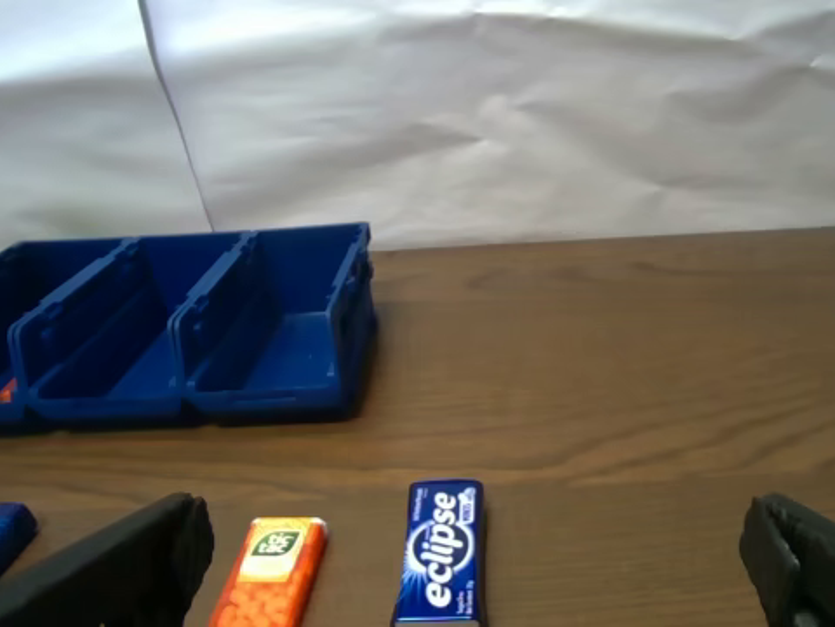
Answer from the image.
Prompt: In the gripper's own coordinates, how far up or down is the orange box at column 268, row 586 from its approach axis? Use cm.
Response: Down: 15.6 cm.

Prompt: Given the wrist camera frame, should the end effector be moved up or down to point directly at the blue pack at column 442, row 563?
Response: Down.

Prompt: Left or right: which way must the jaws travel to line up with the orange box at column 268, row 586?
Response: Left.

Prompt: From the jaws, how far left or right is the blue pack at column 442, row 563? Use cm.
Response: Left: 2.1 cm.

Prompt: What distance along the pointing axis separates the jaws from the orange box at column 268, row 586? Use cm.
Response: 9.5 cm.

Prompt: Let me know the depth of the blue pack at column 442, row 563. Use cm.
Response: 25.9 cm.

